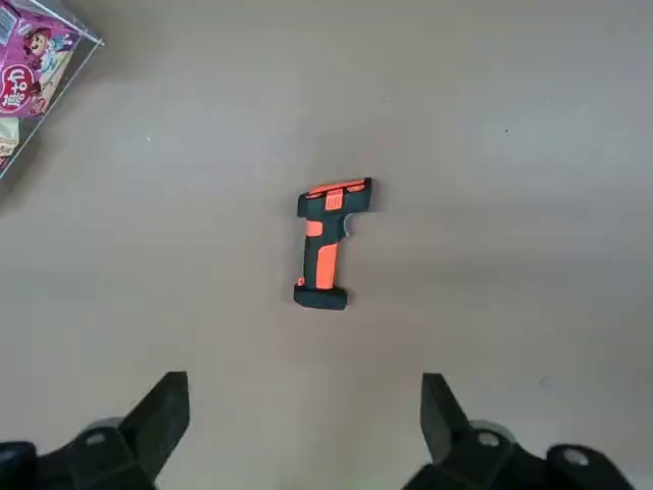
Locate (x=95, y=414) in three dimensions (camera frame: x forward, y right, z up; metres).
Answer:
(0.659, -0.391, -0.276)

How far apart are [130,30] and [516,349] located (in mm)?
735

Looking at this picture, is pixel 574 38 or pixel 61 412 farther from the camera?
pixel 61 412

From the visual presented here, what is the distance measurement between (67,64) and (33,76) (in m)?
0.048

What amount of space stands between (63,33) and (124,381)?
0.508 metres

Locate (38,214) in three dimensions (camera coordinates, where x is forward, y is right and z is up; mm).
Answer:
(590, -436, 54)

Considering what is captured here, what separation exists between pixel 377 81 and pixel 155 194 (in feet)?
1.172

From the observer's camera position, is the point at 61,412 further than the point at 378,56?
Yes

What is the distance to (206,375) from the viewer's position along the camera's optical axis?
641 millimetres

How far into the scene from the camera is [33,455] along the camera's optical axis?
0.310 ft

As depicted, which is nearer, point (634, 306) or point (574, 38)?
point (574, 38)

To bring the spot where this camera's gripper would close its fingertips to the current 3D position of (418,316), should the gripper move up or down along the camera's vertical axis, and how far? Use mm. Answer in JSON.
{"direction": "down", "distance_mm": 52}

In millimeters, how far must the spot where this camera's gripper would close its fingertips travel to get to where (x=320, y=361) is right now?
494

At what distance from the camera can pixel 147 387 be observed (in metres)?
0.647

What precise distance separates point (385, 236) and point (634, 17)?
1.428ft

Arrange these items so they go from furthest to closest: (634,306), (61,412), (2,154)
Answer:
1. (61,412)
2. (634,306)
3. (2,154)

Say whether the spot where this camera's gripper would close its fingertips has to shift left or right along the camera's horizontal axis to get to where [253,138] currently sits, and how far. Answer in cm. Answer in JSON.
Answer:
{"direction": "left", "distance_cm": 9.8}

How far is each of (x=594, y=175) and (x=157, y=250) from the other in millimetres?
652

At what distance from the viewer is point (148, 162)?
0.572m

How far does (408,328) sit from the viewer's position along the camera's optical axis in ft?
2.030

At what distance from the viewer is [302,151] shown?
566 millimetres

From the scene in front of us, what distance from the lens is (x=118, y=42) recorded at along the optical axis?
538mm

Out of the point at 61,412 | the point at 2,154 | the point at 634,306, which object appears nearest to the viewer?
the point at 2,154

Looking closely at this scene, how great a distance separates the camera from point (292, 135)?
1.840 ft

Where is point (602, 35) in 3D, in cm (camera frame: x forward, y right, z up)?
(52.7, 36.8, 28.9)

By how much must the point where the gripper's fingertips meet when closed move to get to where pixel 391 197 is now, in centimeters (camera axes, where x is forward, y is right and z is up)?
(42.1, 10.0, 12.8)

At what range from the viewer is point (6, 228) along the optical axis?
0.595 meters
